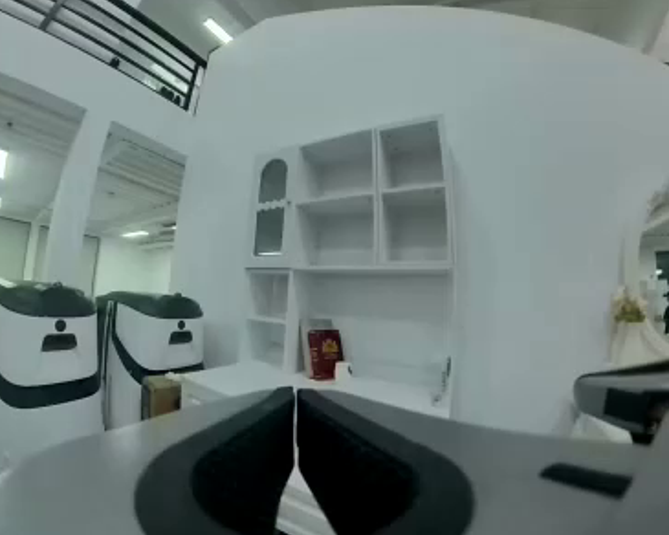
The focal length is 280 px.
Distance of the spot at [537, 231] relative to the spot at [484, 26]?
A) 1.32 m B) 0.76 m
A
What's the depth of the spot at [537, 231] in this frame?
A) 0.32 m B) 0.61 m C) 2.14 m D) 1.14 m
D
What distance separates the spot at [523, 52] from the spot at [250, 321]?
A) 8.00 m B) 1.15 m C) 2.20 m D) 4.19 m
C
